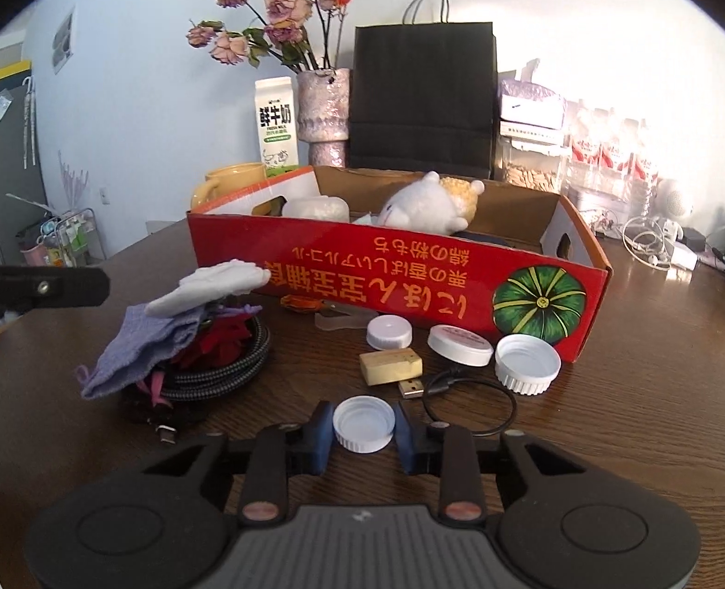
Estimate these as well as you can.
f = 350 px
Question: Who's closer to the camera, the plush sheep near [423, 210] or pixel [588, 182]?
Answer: the plush sheep near [423, 210]

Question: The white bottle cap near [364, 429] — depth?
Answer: about 12.1 cm

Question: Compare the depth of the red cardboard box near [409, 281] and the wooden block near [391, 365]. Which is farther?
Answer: the red cardboard box

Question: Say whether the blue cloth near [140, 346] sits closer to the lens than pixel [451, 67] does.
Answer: yes

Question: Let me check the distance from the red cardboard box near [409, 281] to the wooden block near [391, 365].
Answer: about 6.1 cm

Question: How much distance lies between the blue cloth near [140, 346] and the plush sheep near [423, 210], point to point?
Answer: about 19.6 cm

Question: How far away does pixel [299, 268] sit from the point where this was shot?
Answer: about 25.0 cm

